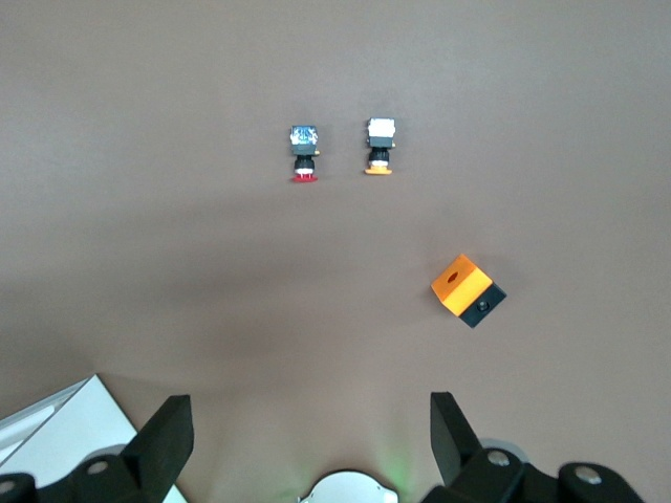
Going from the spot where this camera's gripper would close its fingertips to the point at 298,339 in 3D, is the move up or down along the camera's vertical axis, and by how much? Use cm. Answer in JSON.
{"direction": "down", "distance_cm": 8.4}

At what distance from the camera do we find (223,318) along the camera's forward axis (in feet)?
2.20

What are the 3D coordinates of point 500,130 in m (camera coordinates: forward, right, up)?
(0.589, 0.237, 0.179)

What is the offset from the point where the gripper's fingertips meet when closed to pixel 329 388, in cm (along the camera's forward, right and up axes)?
(54.3, -0.4, -17.6)

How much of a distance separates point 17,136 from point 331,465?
749 mm

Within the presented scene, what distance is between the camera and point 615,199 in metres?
0.62

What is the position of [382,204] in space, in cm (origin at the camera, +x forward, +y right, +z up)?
(61.9, 6.7, 7.4)

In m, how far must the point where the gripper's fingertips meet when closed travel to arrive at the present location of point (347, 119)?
0.49

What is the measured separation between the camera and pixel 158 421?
0.13 m

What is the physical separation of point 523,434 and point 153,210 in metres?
0.75

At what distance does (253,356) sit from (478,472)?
0.63 meters

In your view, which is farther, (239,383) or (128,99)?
(239,383)

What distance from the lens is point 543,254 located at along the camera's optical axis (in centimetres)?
64.0

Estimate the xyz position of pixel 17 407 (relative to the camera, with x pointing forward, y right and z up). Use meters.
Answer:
(0.714, -0.569, -0.274)

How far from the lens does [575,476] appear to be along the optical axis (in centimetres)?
9.5

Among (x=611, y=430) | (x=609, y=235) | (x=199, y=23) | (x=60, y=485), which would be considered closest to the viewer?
(x=60, y=485)

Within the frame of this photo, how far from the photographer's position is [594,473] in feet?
0.31

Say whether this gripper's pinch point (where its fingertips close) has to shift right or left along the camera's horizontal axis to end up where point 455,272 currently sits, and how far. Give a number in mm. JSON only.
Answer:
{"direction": "right", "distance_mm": 189}

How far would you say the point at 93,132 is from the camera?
589 mm

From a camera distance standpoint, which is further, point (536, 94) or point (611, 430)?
point (611, 430)

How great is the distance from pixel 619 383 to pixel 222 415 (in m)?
0.70

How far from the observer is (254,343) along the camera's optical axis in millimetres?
683

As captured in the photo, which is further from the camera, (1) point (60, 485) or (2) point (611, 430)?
(2) point (611, 430)

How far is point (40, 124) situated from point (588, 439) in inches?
41.34

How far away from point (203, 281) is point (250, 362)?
16.0 centimetres

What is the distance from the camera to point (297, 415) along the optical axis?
722mm

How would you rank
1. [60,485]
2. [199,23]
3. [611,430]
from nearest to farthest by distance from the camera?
[60,485], [199,23], [611,430]
